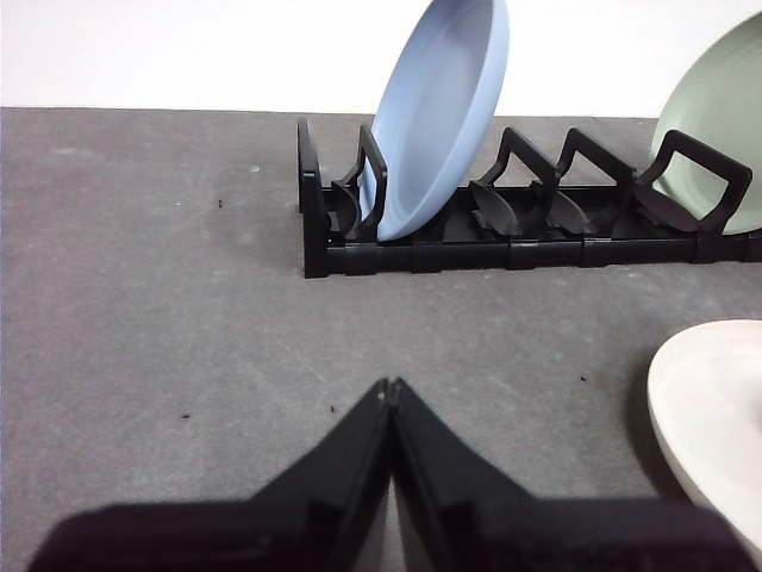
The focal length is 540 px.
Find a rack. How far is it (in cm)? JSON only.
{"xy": [543, 223], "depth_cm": 41.3}
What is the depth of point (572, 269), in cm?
41.8
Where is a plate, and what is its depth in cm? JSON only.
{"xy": [435, 113], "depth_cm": 42.0}
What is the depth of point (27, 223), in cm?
40.8
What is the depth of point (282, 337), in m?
0.32
